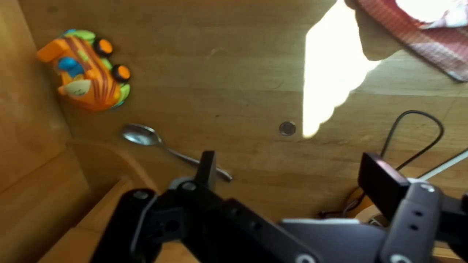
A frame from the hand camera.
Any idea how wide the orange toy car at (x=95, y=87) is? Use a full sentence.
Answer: In reality, the orange toy car at (x=95, y=87) is 83 millimeters wide.
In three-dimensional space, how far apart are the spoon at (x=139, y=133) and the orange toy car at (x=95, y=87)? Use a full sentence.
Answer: The vector from the spoon at (x=139, y=133) to the orange toy car at (x=95, y=87) has a length of 107 millimeters.
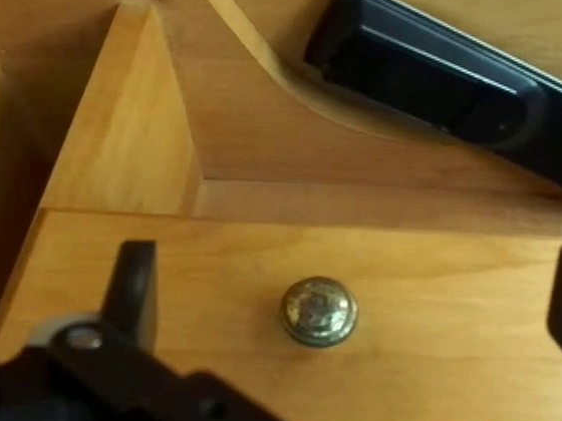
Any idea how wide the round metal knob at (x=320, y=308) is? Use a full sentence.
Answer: In reality, the round metal knob at (x=320, y=308) is 22 millimeters wide.
